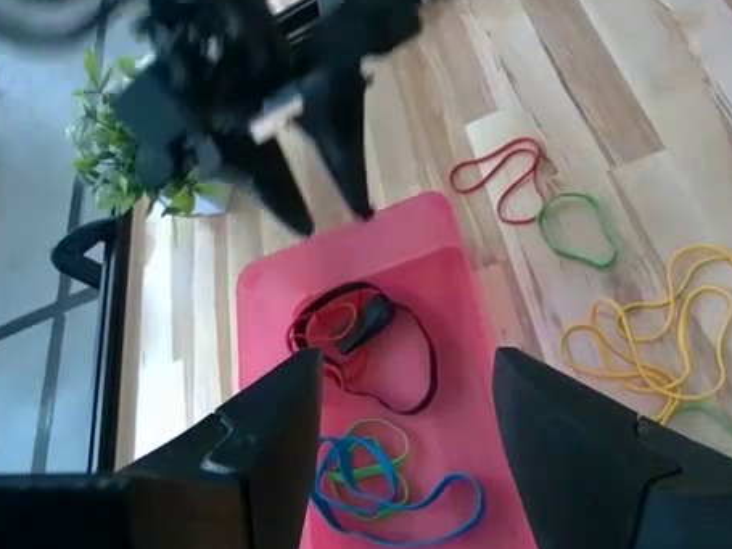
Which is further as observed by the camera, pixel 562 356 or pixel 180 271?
pixel 180 271

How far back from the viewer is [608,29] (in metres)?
0.46

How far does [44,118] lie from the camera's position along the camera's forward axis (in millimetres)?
3095

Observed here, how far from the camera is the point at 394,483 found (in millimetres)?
368

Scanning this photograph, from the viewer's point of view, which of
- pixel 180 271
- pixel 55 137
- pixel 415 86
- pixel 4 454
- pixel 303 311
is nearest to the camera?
pixel 303 311

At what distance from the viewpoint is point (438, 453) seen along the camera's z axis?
37.0cm

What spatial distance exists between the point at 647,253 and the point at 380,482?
0.25 meters

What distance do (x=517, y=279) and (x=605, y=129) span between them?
0.14 meters

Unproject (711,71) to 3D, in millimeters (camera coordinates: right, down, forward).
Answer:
(266, -156, 397)

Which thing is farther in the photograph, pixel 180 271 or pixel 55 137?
pixel 55 137

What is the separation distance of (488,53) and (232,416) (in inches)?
20.07

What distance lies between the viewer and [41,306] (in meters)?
2.31

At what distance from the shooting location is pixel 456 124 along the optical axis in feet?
1.60

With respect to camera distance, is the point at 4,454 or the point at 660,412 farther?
the point at 4,454

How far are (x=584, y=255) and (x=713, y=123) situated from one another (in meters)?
0.14

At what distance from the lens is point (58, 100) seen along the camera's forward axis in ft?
10.18

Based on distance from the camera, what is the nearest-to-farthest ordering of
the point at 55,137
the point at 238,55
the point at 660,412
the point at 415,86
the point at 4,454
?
1. the point at 238,55
2. the point at 660,412
3. the point at 415,86
4. the point at 4,454
5. the point at 55,137

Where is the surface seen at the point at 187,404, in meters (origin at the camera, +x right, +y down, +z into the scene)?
(-0.169, 0.124, 0.491)

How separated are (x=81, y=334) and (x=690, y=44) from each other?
7.358 ft

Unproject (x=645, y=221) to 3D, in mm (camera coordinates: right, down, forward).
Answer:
(202, -38, 373)

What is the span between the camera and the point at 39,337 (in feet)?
7.29

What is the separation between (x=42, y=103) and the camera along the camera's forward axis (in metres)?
3.18

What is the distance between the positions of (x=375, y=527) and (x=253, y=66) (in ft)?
1.02
